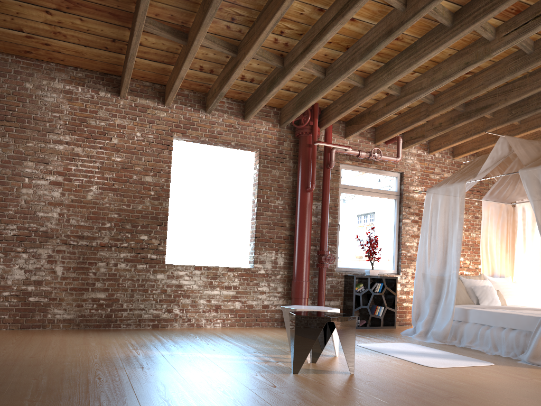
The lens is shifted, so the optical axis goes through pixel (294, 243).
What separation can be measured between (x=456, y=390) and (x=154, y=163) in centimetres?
483

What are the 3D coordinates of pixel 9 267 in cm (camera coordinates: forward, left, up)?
(567, 345, -30)

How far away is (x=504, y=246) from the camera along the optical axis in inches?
292

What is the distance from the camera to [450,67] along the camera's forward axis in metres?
5.55

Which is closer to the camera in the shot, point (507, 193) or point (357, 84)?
point (357, 84)

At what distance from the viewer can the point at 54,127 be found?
19.5 ft

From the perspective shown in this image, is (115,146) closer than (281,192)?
Yes

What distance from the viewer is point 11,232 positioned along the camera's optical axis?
18.7ft

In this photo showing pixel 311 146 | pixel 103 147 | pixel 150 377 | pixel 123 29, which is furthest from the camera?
pixel 311 146

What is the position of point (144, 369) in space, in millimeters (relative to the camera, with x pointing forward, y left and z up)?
(3786, 1208, -1027)

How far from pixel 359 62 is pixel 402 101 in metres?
1.38

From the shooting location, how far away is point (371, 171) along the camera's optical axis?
801cm

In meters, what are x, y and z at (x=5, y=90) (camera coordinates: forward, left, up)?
(5.72, 3.55, 1.87)

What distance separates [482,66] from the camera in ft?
19.0

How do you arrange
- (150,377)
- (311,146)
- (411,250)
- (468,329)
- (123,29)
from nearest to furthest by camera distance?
(150,377), (123,29), (468,329), (311,146), (411,250)

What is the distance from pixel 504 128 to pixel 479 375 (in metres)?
5.01

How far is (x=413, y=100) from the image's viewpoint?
20.3 feet

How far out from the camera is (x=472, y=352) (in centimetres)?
546

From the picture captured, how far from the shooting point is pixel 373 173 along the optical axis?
8044 millimetres

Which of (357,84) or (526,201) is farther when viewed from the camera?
(526,201)

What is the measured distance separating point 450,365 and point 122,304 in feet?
13.7

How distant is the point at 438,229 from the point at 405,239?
1.80 m

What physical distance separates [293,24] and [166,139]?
2.51m
